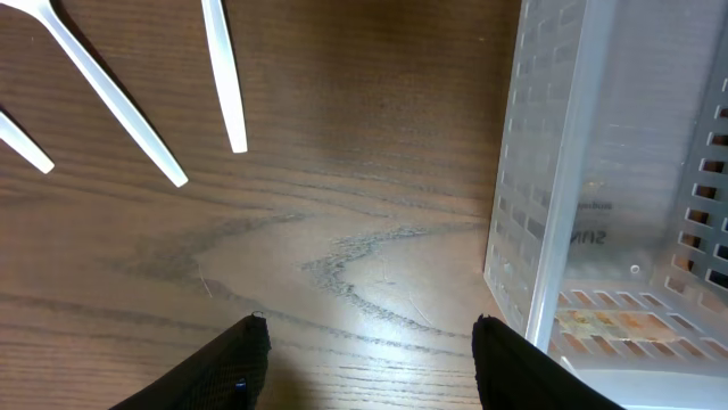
Operator: What move in the plane normal to the approach direction makes the tool tip face the white handle at (216, 26) head-on?
Robot: Left 75 millimetres / up 72 millimetres
Operator: Does the end effector have to travel left to line up with the white container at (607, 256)? Reply YES or NO.
Robot: NO
Operator: What lateral and vertical jog brings the TCP onto the line toward the spoon at (87, 62)?
Robot: Left 142 millimetres / up 56 millimetres
